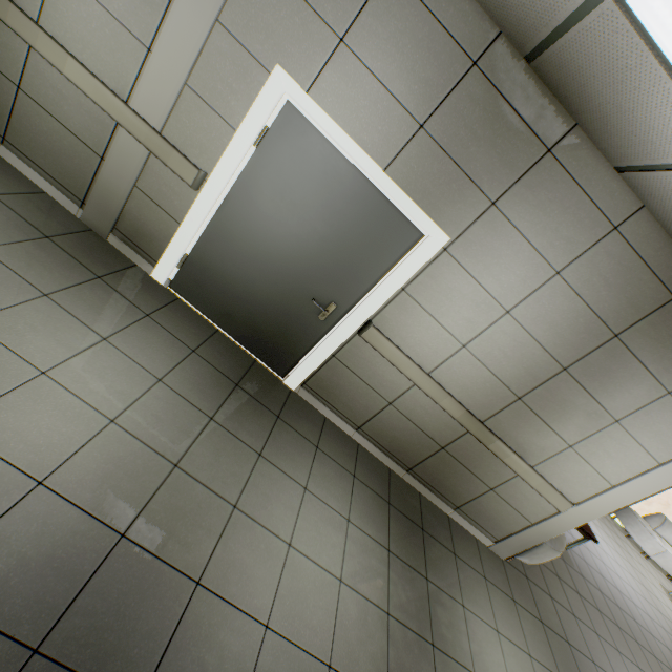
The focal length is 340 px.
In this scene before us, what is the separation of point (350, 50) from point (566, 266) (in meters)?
2.36

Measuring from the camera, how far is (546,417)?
339 cm

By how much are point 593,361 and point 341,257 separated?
2.50 metres

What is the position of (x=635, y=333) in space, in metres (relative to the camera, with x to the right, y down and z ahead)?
(2.61, -0.02, 2.92)

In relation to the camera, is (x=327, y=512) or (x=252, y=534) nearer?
(x=252, y=534)

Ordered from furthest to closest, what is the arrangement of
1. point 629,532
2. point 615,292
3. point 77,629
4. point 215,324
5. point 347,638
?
1. point 629,532
2. point 215,324
3. point 615,292
4. point 347,638
5. point 77,629

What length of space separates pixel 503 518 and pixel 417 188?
153 inches

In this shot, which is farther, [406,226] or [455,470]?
[455,470]

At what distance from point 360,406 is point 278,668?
7.14 ft

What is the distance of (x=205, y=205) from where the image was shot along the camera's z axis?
300 centimetres

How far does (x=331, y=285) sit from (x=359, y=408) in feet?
4.68

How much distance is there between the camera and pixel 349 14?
2.32m

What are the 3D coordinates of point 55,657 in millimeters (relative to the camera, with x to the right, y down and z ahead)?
(-1171, 1341, 1400)

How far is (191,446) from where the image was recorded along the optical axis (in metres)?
2.44

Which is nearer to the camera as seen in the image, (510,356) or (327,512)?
(327,512)

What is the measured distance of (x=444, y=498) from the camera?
4.05 metres

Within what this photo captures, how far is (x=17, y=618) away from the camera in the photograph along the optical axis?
4.60 feet

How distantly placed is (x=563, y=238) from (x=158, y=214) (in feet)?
11.6

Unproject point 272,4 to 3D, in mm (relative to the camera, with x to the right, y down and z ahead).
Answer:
(-447, -2332, 2365)

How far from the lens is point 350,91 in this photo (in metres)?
2.51

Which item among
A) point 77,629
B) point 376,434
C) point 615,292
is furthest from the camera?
point 376,434

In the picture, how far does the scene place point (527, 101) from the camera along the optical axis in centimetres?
238

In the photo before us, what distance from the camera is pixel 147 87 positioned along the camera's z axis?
267 cm
